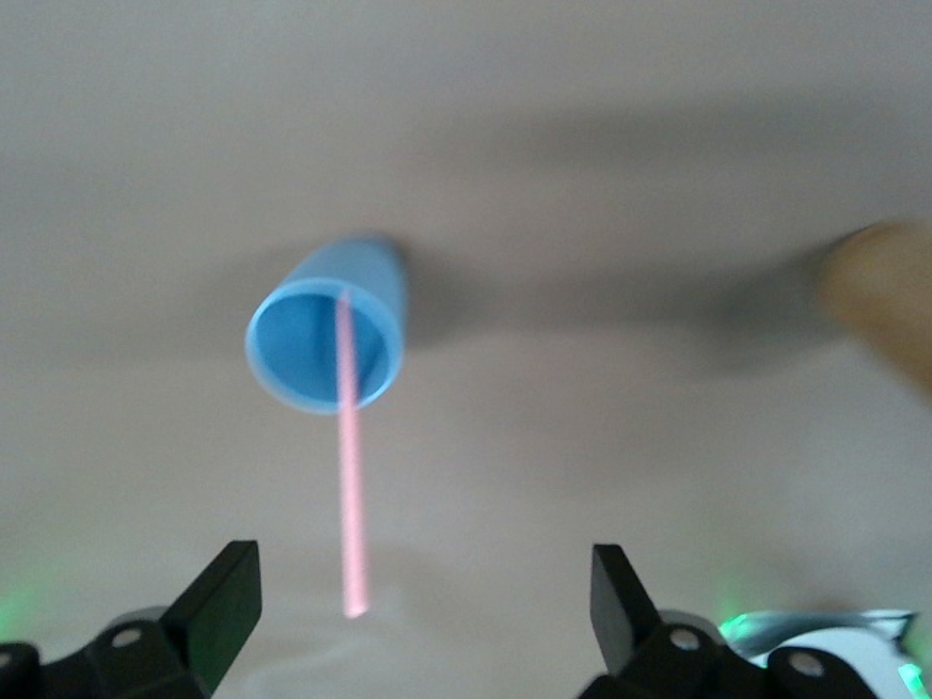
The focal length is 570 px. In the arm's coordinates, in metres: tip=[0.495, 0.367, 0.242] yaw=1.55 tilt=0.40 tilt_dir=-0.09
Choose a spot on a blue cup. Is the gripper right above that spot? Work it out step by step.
Blue cup: pixel (326, 344)
Spot straight below the gripper: (458, 257)
Error right in the image ~ -0.080 m
Error up in the image ~ -0.033 m
Image right, in the arm's axes = (cos(yaw), sin(yaw)) = (cos(1.55), sin(1.55)) = (0.021, 1.000)
Image up, in the arm's axes = (-sin(yaw), cos(yaw)) = (-1.000, 0.021)
Move = error right * image right + error up * image up = -0.080 * (0.021, 1.000) + (-0.033) * (-1.000, 0.021) = (0.031, -0.081) m
Target = tip + move = (0.495, 0.367) + (0.031, -0.081) = (0.526, 0.286) m
Length of the move = sqrt(0.031**2 + (-0.081)**2) = 0.087 m
Lined up (within 0.02 m)? 0.087 >= 0.02, so no
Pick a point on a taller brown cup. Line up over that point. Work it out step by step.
Taller brown cup: pixel (880, 291)
Spot straight below the gripper: (458, 257)
Error right in the image ~ 0.253 m
Error up in the image ~ -0.002 m
Image right, in the arm's axes = (cos(yaw), sin(yaw)) = (cos(1.55), sin(1.55)) = (0.021, 1.000)
Image up, in the arm's axes = (-sin(yaw), cos(yaw)) = (-1.000, 0.021)
Move = error right * image right + error up * image up = 0.253 * (0.021, 1.000) + (-0.002) * (-1.000, 0.021) = (0.007, 0.253) m
Target = tip + move = (0.495, 0.367) + (0.007, 0.253) = (0.502, 0.620) m
Length of the move = sqrt(0.007**2 + 0.253**2) = 0.253 m
Lined up to begin with (within 0.02 m)? 0.253 >= 0.02, so no
